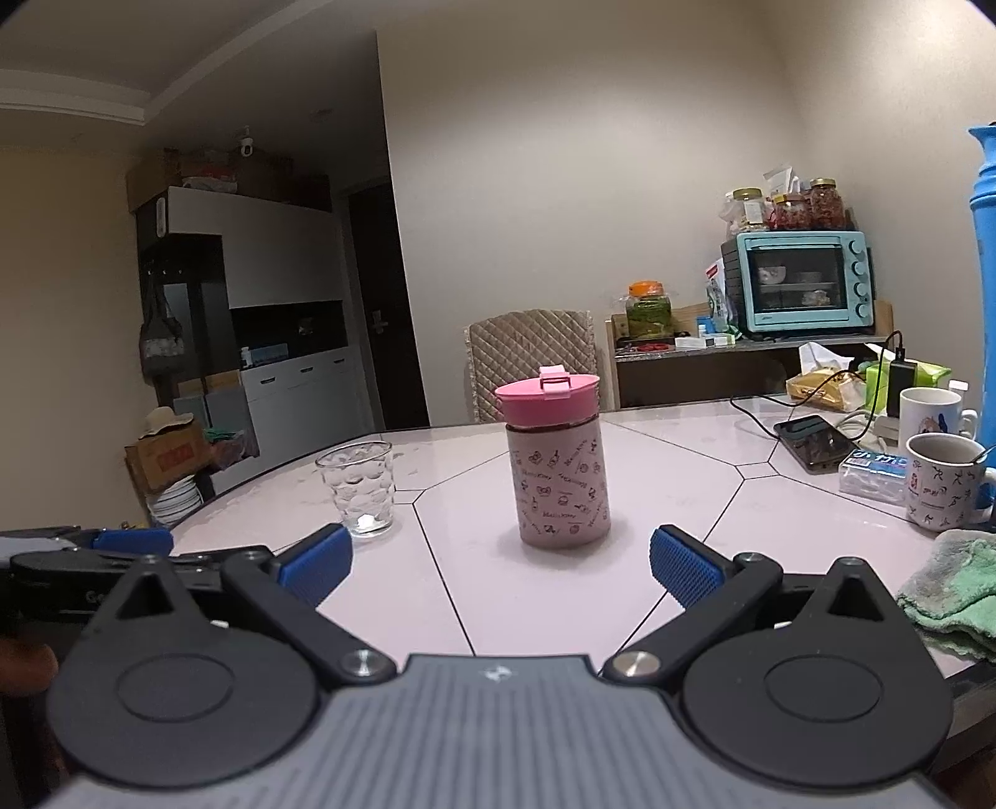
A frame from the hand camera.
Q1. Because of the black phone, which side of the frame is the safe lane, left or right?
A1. left

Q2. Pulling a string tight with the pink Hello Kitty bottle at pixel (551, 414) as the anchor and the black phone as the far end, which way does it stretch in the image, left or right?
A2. right

